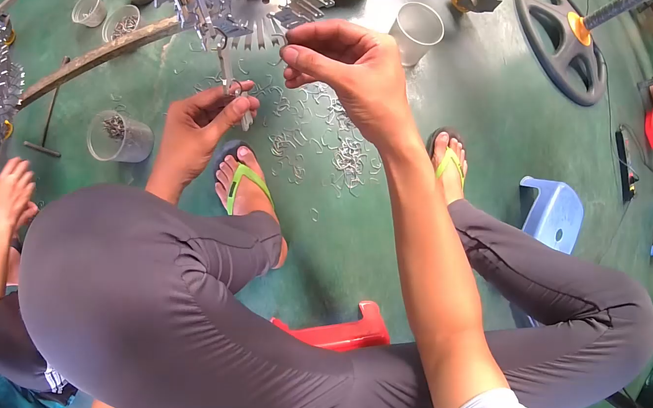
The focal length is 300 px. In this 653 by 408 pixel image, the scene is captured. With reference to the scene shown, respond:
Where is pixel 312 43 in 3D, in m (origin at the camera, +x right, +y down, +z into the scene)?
(-0.009, -0.142, 0.241)

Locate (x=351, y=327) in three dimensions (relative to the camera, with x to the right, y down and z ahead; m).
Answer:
(0.055, 0.243, 0.566)

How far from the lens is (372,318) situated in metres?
0.591

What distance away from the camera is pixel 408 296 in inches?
13.00

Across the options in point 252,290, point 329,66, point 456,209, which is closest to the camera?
point 329,66

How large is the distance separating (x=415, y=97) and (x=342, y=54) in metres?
0.443

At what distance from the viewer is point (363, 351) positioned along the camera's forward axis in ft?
1.353

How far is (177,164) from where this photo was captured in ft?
0.972

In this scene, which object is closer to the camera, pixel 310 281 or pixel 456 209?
pixel 456 209

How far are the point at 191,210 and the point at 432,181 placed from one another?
20.07 inches

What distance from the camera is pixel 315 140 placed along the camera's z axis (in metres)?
0.635

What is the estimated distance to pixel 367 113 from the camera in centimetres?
24.6

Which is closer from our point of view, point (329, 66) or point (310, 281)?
point (329, 66)

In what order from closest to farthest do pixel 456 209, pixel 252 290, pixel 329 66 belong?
pixel 329 66, pixel 456 209, pixel 252 290

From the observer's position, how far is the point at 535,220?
0.569 metres

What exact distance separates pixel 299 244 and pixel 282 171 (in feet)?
0.526

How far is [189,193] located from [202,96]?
0.347 meters

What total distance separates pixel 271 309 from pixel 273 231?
0.238 metres

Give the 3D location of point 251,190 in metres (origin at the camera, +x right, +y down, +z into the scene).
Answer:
(-0.146, -0.026, 0.576)

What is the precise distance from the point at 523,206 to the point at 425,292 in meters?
0.581

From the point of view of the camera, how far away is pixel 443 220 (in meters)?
0.284

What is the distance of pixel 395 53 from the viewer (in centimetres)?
24.0
